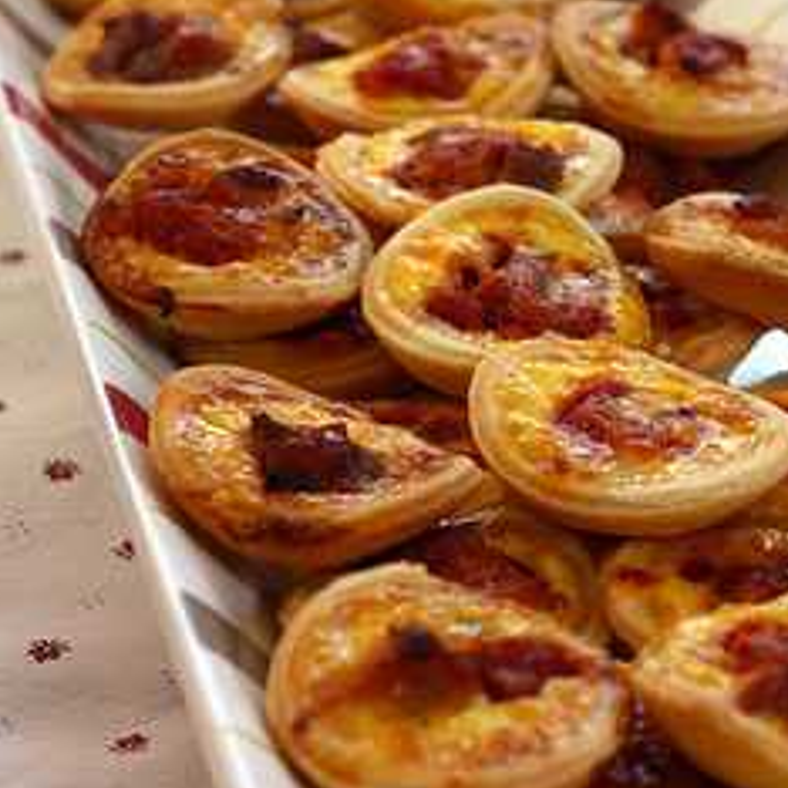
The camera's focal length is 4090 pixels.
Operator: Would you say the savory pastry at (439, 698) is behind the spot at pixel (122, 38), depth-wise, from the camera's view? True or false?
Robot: False.
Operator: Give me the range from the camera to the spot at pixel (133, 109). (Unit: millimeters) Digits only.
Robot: 882
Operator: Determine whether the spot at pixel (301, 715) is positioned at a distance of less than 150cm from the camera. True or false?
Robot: True.
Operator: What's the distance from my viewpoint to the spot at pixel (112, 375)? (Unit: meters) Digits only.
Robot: 0.765
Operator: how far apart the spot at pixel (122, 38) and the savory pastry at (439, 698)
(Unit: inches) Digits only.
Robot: 11.0
